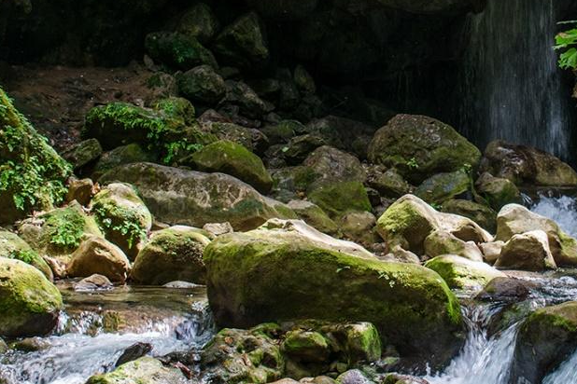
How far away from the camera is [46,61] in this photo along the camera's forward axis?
16426mm

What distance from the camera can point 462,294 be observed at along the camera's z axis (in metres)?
8.91

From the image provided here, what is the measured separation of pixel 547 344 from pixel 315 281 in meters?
1.82

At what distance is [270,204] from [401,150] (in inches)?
137

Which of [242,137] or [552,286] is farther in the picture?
[242,137]

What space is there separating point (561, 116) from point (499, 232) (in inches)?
279

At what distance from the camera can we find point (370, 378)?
22.4ft

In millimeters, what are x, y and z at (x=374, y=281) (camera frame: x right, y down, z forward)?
(667, 684, 7431)

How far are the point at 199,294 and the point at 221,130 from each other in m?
5.55

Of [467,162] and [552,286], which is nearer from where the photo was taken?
[552,286]

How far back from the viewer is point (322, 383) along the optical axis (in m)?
6.38

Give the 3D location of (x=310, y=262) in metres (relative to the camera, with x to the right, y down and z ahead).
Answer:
(0.18, 0.54, 7.50)

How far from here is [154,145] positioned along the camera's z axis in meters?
13.3

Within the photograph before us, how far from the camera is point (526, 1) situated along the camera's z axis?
16.7m

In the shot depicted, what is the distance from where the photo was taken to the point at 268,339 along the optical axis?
23.4 ft

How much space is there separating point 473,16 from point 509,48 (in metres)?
0.94

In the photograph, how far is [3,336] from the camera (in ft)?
25.6

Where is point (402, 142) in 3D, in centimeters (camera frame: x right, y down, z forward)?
(174, -76, 1456)

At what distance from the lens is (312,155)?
45.4 ft

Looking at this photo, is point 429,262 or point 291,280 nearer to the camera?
point 291,280

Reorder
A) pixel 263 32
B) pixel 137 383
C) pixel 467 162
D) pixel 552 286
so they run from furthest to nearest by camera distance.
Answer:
pixel 263 32, pixel 467 162, pixel 552 286, pixel 137 383

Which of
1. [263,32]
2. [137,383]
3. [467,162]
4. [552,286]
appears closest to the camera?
[137,383]

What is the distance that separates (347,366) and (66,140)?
7804 mm
